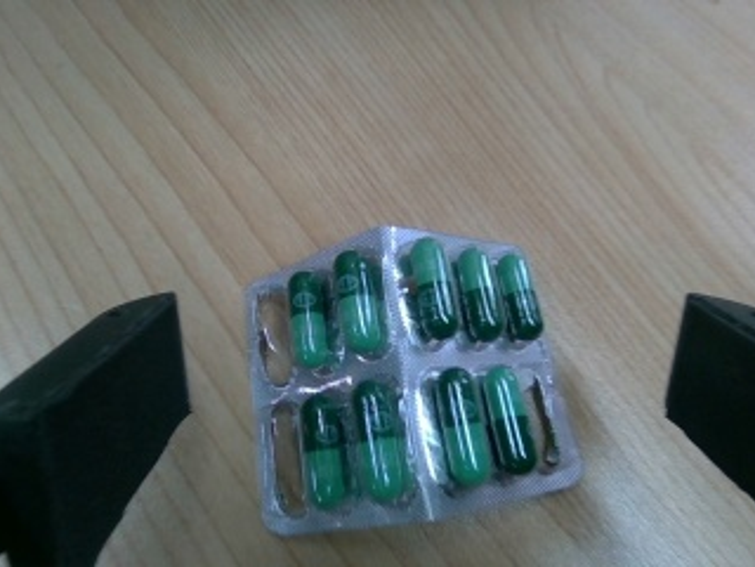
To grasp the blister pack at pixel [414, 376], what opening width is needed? roughly 6.9 cm
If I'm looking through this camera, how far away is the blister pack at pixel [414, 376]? roughly 9.7 cm
